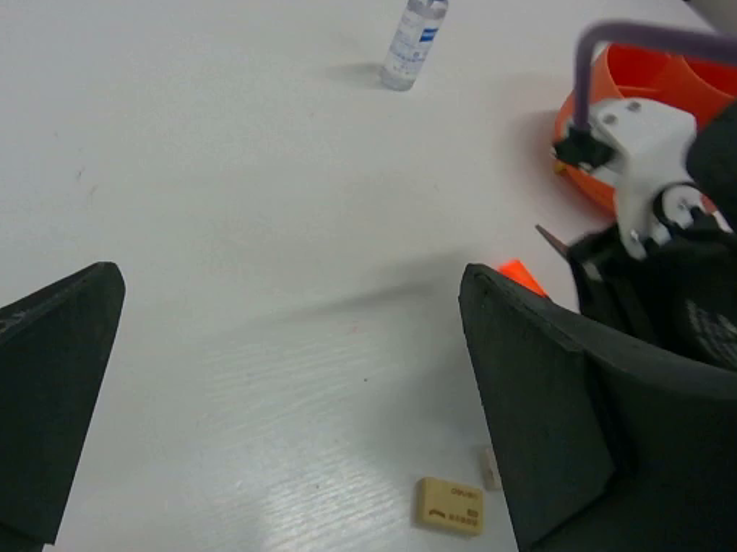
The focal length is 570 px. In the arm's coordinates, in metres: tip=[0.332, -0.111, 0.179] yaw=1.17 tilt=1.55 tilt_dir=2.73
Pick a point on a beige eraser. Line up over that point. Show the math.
Beige eraser: at (448, 505)
Where the gripper would land: (227, 460)
Error right in the picture ~ 0.115 m
Error up in the picture ~ -0.020 m
Picture right, in the arm's axes = (cos(yaw), sin(yaw)) = (cos(1.17), sin(1.17)) = (0.390, 0.921)
Picture up, in the arm's axes = (-sin(yaw), cos(yaw)) = (-0.921, 0.390)
Move = error right * picture right + error up * picture up = 0.115 * (0.390, 0.921) + (-0.020) * (-0.921, 0.390) = (0.063, 0.098) m
Goal = tip + move = (0.332, -0.111) + (0.063, 0.098) = (0.395, -0.013) m
Length of the move = sqrt(0.063**2 + 0.098**2) = 0.117 m
Lined up already (within 0.02 m)? 0.117 >= 0.02, so no
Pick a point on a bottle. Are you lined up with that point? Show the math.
Bottle: at (427, 9)
Where the gripper would land: (227, 460)
Error right in the picture ~ 0.117 m
Error up in the picture ~ 0.307 m
Picture right, in the arm's axes = (cos(yaw), sin(yaw)) = (cos(1.17), sin(1.17)) = (0.390, 0.921)
Picture up, in the arm's axes = (-sin(yaw), cos(yaw)) = (-0.921, 0.390)
Move = error right * picture right + error up * picture up = 0.117 * (0.390, 0.921) + 0.307 * (-0.921, 0.390) = (-0.237, 0.227) m
Goal = tip + move = (0.332, -0.111) + (-0.237, 0.227) = (0.095, 0.116) m
Length of the move = sqrt((-0.237)**2 + 0.227**2) = 0.328 m
Lined up (within 0.02 m)? 0.328 >= 0.02, so no
